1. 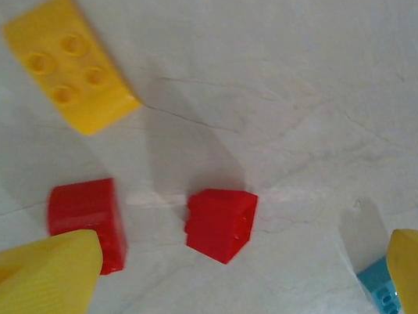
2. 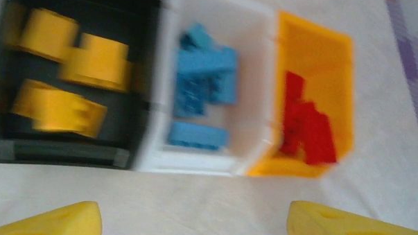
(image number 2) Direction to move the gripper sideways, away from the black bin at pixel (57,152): right.
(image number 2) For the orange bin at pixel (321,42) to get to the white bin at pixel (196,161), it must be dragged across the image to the left.
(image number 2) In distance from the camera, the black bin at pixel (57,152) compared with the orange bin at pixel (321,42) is closer.
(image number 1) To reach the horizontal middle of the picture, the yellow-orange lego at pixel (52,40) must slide right.
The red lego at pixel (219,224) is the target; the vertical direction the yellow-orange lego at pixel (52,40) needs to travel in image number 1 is down.
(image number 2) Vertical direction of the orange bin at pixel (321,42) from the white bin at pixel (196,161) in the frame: up
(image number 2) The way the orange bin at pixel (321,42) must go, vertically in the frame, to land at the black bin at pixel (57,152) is down.
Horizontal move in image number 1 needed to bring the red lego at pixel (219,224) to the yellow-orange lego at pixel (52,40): left.
